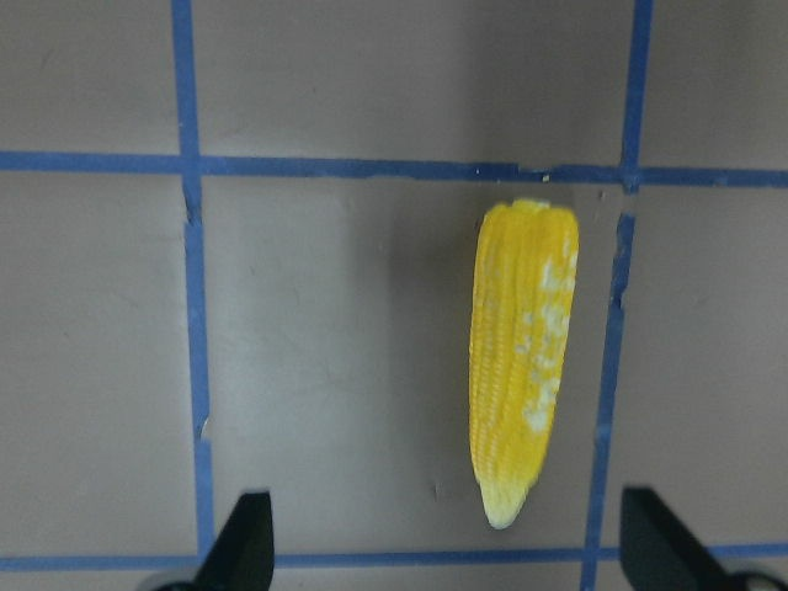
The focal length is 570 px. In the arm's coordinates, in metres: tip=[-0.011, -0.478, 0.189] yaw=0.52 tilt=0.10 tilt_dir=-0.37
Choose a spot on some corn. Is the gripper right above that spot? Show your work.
Corn: at (526, 251)
Going straight down, the gripper lands at: (401, 339)
Gap right in the picture ~ 0.059 m
Gap up in the picture ~ 0.054 m
Picture right, in the arm's axes = (cos(yaw), sin(yaw)) = (cos(0.52), sin(0.52)) = (0.868, 0.497)
Picture up, in the arm's axes = (-sin(yaw), cos(yaw)) = (-0.497, 0.868)
Move = gap right * picture right + gap up * picture up = 0.059 * (0.868, 0.497) + 0.054 * (-0.497, 0.868) = (0.024, 0.076) m
New position = tip + move = (-0.011, -0.478) + (0.024, 0.076) = (0.013, -0.402) m
Length of the move = sqrt(0.024**2 + 0.076**2) = 0.080 m
Lined up (within 0.02 m)? 0.080 >= 0.02, so no
